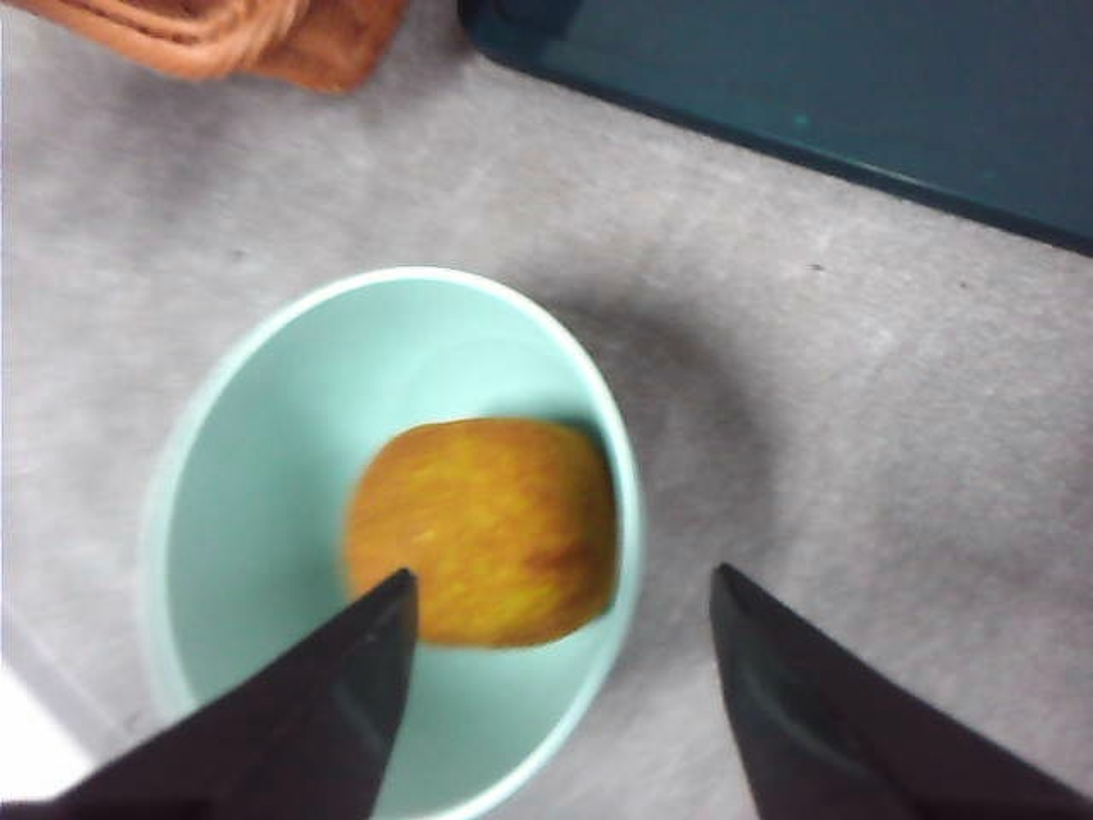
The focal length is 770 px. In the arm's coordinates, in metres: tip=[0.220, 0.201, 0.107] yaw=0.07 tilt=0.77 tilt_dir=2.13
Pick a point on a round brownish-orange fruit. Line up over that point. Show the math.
Round brownish-orange fruit: at (496, 508)
Where the gripper would land: (630, 603)
Error right in the image ≈ -0.030 m
Error up in the image ≈ 0.020 m
Image right, in the arm's axes = (cos(yaw), sin(yaw)) = (cos(0.07), sin(0.07)) = (0.998, 0.070)
Image up, in the arm's axes = (-sin(yaw), cos(yaw)) = (-0.070, 0.998)
Move = error right × image right + error up × image up = -0.030 × (0.998, 0.070) + 0.020 × (-0.070, 0.998) = (-0.031, 0.018) m
Target = tip + move = (0.220, 0.201) + (-0.031, 0.018) = (0.189, 0.219) m
Distance to move = √((-0.031)² + 0.018²) = 0.036 m
Lined up to begin with (within 0.02 m)? 0.036 ≥ 0.02, so no
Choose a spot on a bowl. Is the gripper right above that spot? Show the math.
Bowl: at (388, 351)
Where the gripper would land: (630, 603)
Error right in the image ≈ -0.071 m
Error up in the image ≈ 0.066 m
Image right, in the arm's axes = (cos(yaw), sin(yaw)) = (cos(0.07), sin(0.07)) = (0.998, 0.070)
Image up, in the arm's axes = (-sin(yaw), cos(yaw)) = (-0.070, 0.998)
Move = error right × image right + error up × image up = -0.071 × (0.998, 0.070) + 0.066 × (-0.070, 0.998) = (-0.075, 0.061) m
Target = tip + move = (0.220, 0.201) + (-0.075, 0.061) = (0.145, 0.262) m
Distance to move = √((-0.075)² + 0.061²) = 0.097 m
Lined up (within 0.02 m)? 0.097 ≥ 0.02, so no
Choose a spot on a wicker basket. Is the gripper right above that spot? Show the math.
Wicker basket: at (316, 43)
Where the gripper would land: (630, 603)
Error right in the image ≈ -0.098 m
Error up in the image ≈ 0.166 m
Image right, in the arm's axes = (cos(yaw), sin(yaw)) = (cos(0.07), sin(0.07)) = (0.998, 0.070)
Image up, in the arm's axes = (-sin(yaw), cos(yaw)) = (-0.070, 0.998)
Move = error right × image right + error up × image up = -0.098 × (0.998, 0.070) + 0.166 × (-0.070, 0.998) = (-0.109, 0.159) m
Target = tip + move = (0.220, 0.201) + (-0.109, 0.159) = (0.111, 0.360) m
Distance to move = √((-0.109)² + 0.159²) = 0.193 m
Lined up (within 0.02 m)? 0.193 ≥ 0.02, so no
